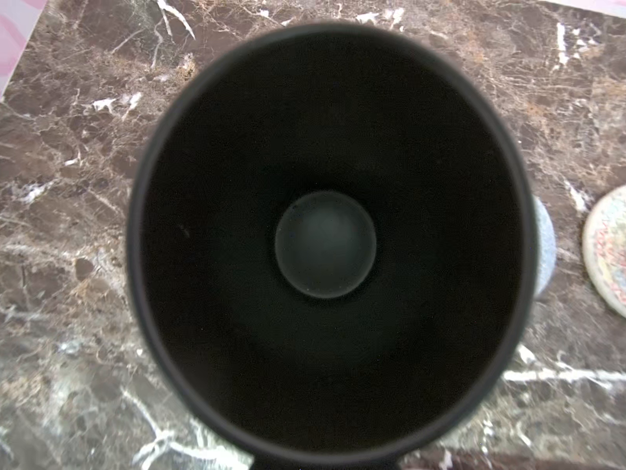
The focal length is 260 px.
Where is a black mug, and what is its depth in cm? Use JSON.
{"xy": [331, 229], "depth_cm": 14.8}
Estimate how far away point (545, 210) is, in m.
0.213
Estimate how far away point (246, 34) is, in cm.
24.4
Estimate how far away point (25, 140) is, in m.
0.232
